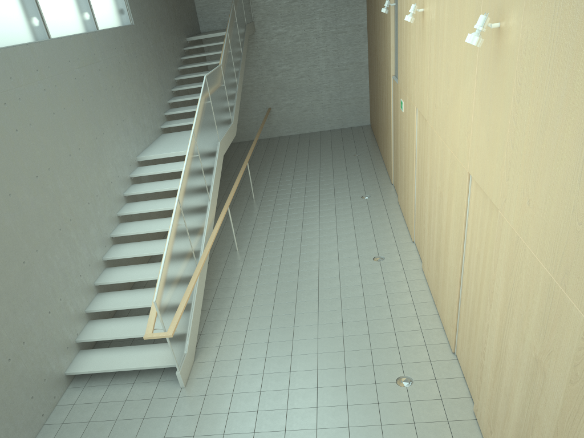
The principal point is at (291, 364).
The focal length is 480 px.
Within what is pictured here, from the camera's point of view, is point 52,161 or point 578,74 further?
point 52,161

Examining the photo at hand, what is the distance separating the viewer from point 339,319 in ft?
21.2

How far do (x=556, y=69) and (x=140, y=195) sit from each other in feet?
25.0

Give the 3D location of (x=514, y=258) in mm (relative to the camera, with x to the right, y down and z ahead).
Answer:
(1533, -729, 3335)

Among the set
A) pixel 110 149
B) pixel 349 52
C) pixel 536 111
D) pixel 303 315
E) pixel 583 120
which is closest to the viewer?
pixel 583 120

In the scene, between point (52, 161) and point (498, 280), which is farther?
point (52, 161)

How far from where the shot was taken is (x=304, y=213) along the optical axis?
32.1 ft

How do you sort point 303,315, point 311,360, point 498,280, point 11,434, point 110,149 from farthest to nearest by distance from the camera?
point 110,149 > point 303,315 > point 311,360 > point 11,434 > point 498,280

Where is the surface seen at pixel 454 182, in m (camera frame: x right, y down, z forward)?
(1.63, -1.82, 4.86)

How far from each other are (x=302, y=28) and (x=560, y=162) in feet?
45.9

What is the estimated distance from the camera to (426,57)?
580cm

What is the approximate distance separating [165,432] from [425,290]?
157 inches

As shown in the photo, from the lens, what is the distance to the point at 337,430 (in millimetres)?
4847

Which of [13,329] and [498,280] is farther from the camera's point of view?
[13,329]

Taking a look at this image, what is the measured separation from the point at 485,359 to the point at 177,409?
3.26 meters

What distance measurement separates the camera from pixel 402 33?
7412 mm

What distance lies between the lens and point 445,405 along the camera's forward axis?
4926 mm

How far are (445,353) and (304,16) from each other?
1248 centimetres

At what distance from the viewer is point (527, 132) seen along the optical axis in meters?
2.96

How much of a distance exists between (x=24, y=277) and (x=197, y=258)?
7.15 ft

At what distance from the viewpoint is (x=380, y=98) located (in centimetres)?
1155

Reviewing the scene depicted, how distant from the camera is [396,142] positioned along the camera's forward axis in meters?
9.36

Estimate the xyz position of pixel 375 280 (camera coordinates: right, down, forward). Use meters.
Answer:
(1.24, -1.24, 7.19)
